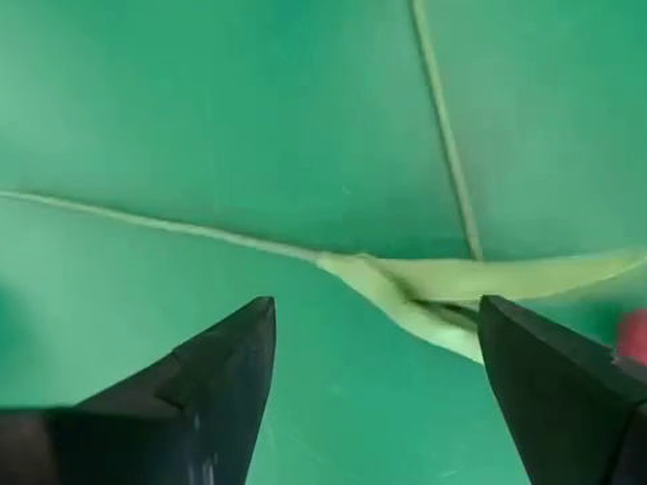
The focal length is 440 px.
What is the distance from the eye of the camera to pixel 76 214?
217 millimetres

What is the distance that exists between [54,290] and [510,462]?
0.737 ft

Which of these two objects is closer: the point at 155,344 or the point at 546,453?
the point at 546,453

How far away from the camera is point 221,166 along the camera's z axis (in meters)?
0.198

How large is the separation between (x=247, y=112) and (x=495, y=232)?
0.117 meters

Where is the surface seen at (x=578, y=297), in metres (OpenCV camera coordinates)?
(0.099, 0.021, 0.166)

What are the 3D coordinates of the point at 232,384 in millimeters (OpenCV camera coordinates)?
(-15, 24, 74)

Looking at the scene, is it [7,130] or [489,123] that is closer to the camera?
[489,123]

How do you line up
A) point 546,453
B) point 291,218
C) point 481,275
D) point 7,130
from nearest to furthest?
point 546,453
point 481,275
point 291,218
point 7,130

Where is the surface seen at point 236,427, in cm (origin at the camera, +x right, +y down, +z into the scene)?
(-1.5, 3.2, 7.8)

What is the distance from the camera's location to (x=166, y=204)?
0.205 meters

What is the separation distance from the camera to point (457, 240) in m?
0.176

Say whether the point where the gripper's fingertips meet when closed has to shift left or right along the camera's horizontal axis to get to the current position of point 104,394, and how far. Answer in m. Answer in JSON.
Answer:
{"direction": "left", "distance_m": 0.046}

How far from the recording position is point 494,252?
173mm

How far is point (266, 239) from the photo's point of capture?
7.67 inches

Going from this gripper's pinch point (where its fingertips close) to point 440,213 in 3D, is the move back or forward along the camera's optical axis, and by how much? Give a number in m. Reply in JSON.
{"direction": "forward", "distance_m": 0.068}

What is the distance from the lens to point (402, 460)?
0.186 metres

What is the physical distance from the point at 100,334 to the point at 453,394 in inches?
6.59

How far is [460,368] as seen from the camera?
0.179 m

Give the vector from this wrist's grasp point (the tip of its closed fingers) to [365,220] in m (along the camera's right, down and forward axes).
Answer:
(0.003, -0.027, 0.075)

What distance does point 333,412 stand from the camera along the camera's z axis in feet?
0.630

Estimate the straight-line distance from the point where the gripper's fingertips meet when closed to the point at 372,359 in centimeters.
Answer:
8.4

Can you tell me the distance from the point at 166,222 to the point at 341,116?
94 millimetres

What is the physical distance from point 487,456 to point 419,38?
6.82 inches

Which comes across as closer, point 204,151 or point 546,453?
point 546,453

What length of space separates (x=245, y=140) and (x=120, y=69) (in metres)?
0.072

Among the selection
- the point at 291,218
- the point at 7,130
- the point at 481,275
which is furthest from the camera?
the point at 7,130
